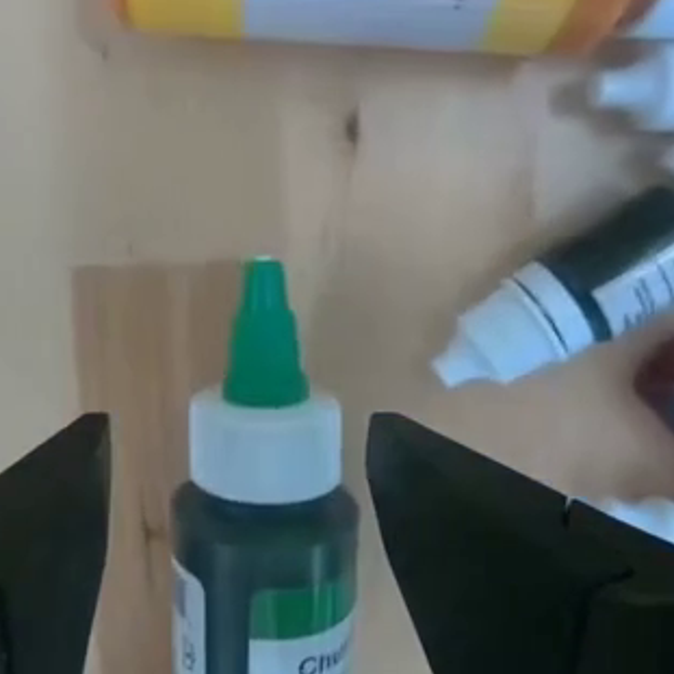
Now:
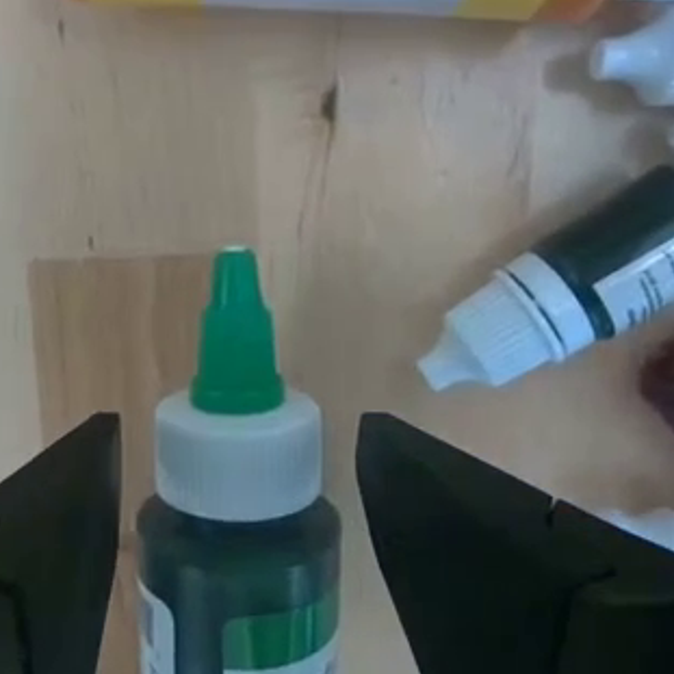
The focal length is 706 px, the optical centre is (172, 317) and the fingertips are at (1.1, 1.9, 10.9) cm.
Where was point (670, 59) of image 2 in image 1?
[662, 90]
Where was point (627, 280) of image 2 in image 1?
[622, 288]
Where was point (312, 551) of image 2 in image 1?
[333, 532]
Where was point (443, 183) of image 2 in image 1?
[455, 199]
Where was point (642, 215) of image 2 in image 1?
[636, 229]
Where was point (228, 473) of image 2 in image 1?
[257, 461]
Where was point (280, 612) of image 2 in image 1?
[303, 587]
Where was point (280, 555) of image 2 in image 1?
[303, 535]
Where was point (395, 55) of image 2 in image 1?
[413, 84]
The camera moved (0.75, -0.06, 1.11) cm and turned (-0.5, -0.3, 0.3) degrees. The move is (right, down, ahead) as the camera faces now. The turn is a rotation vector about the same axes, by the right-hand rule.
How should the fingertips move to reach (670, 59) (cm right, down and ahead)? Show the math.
In image 1: (662, 90)
Lens distortion: small
Corrected for the turn = (662, 90) rotated by (0.5, 0.3, -0.3) degrees = (668, 80)
Disparity in y = 80 - 59 = 21 px
Pixels from centre = 80 - 317 = -237 px
Depth = (focal length * move down - pixels from centre * move ahead) / disparity = (706 * (-0.06) - (-237) * 1.11) / 21 = (-42.36 - (-263.07)) / 21 = 220.71 / 21 = 10.5 cm
Right of the camera = (x - centre x) * depth / focal length = (670 - 172) * 10.5 / 706 = 7.4 cm
Down from the camera = (y - centre y) * depth / focal length = (59 - 317) * 10.5 / 706 = -3.8 cm
From the fingertips = (right, down, depth) - fingertips = (7.4, -3.8, 10.5) - (1.1, 1.9, 10.9) = (6.3, -5.7, -0.4) cm
Is that point where the fingertips would close? no
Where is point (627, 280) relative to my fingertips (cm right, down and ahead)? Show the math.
In image 1: (622, 288)
Lens distortion: small
Corrected for the turn = (622, 288) rotated by (0.5, 0.3, -0.3) degrees = (627, 279)
Disparity in y = 279 - 280 = -1 px, too small to triangulate
Depth by eye ≈ 10.3 cm
Right of the camera = (x - centre x) * depth / focal length = (627 - 172) * 10.3 / 706 = 6.6 cm
Down from the camera = (y - centre y) * depth / focal length = (280 - 317) * 10.3 / 706 = -0.5 cm
From the fingertips = (right, down, depth) - fingertips = (6.6, -0.5, 10.3) - (1.1, 1.9, 10.9) = (5.5, -2.4, -0.6) cm
Is that point where the fingertips would close? no
